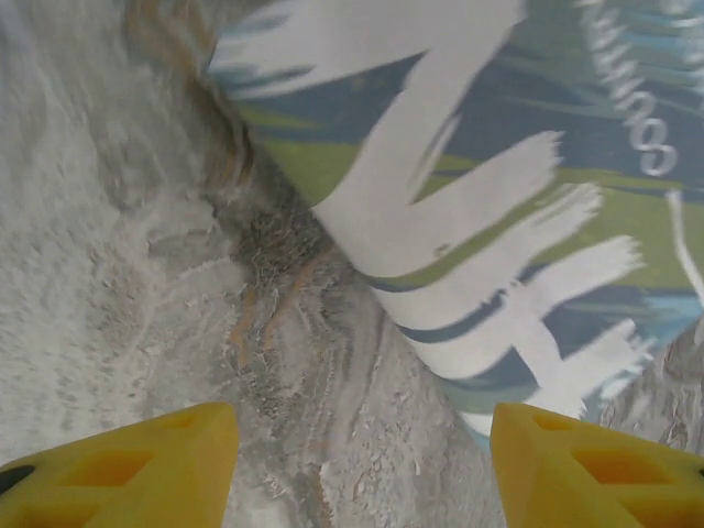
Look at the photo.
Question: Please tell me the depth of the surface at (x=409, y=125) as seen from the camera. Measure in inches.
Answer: 4.7

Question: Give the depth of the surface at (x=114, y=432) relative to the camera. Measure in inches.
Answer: 3.0

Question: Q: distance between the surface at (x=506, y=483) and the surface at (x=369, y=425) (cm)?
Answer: 10.1

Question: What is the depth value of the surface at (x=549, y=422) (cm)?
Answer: 7.9

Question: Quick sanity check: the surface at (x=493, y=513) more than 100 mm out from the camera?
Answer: yep

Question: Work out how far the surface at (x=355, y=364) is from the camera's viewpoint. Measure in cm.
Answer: 17.0

